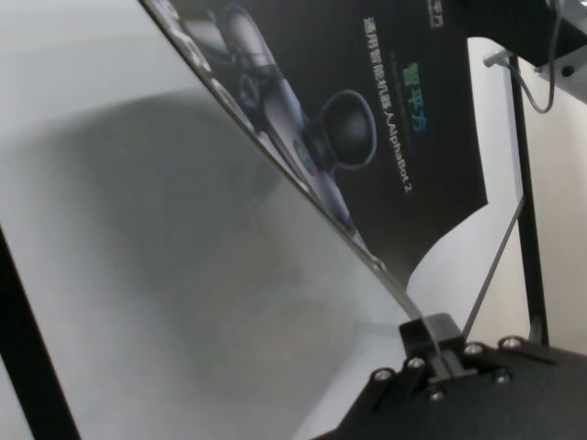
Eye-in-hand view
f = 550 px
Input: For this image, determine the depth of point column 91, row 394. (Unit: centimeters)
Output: 25.7 cm, roughly.
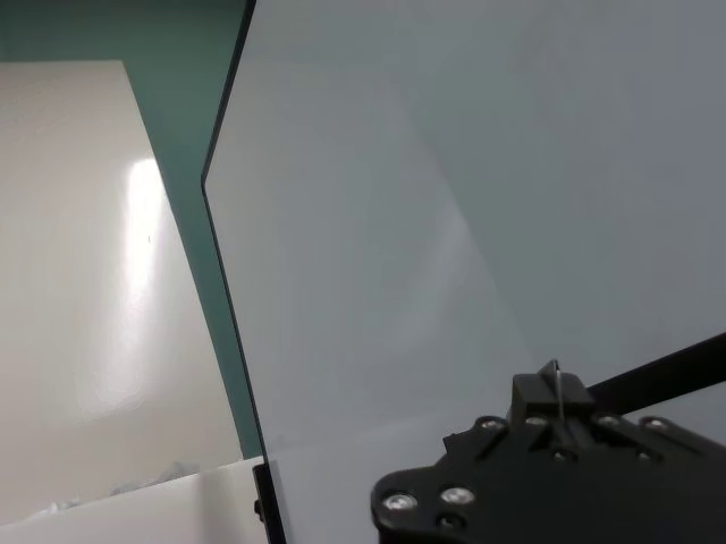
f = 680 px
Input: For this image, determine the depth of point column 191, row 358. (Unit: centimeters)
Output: 132.6 cm, roughly.
